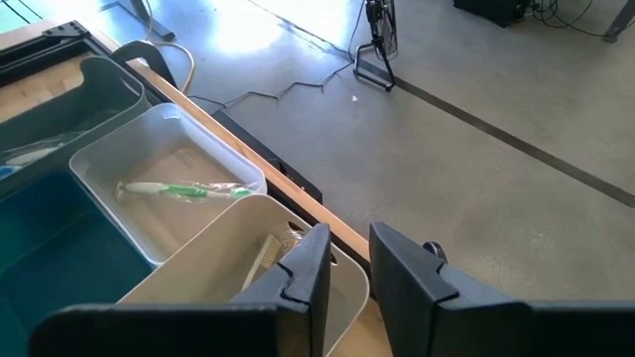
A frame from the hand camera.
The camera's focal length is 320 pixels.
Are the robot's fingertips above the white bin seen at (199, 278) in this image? Yes.
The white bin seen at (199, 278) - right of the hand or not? no
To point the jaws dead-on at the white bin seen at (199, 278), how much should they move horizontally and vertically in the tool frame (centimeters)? You'd move 12.4 centimeters left and 13.1 centimeters down.
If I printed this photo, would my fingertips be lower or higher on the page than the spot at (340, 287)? The fingertips are higher in the photo.
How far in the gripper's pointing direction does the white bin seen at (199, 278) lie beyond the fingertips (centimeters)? 14.3 centimeters more.
